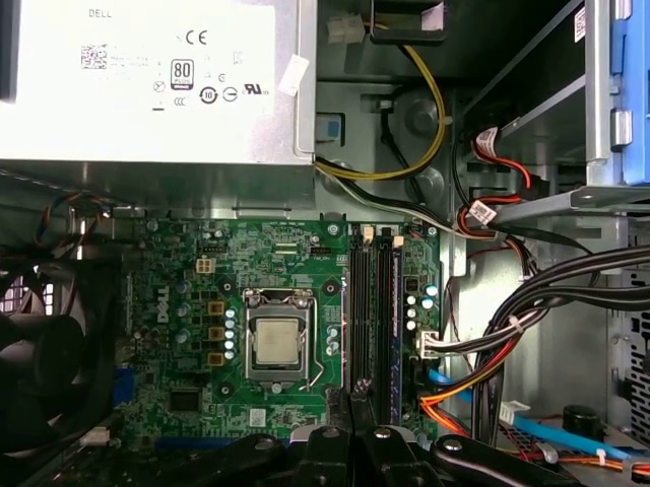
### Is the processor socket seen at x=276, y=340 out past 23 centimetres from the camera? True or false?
True

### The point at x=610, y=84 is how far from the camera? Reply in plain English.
Its depth is about 15.3 centimetres.

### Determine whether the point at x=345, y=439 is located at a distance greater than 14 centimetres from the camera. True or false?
False

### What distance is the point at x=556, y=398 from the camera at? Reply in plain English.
It's 31.3 centimetres away.

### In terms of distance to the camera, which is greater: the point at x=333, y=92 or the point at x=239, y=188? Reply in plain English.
The more distant is the point at x=333, y=92.

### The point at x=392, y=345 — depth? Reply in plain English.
Around 28.2 centimetres.

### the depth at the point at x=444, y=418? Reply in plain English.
The point at x=444, y=418 sits about 25.6 centimetres away.

